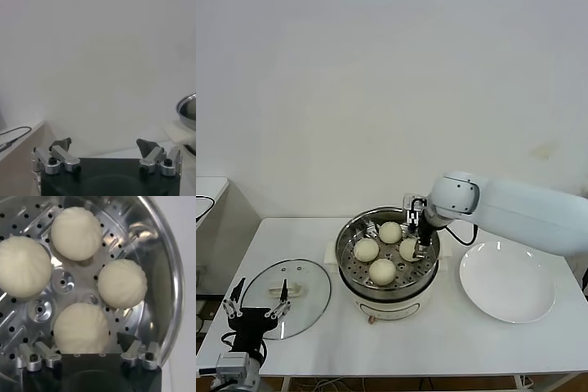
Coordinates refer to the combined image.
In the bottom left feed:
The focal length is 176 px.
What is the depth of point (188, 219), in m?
0.409
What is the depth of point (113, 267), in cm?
25.1
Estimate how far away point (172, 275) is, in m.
0.234
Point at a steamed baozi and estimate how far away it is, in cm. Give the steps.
Position in the image: (21, 266)
Endpoints: (2, 240), (38, 292)
Span in the image = √((38 - 2)² + (292 - 240)²) = 63 px
Real span ≈ 7.4 cm
Distance from the camera = focal length · real span / span in the image = 176 · 7.4 / 63 = 20.7 cm
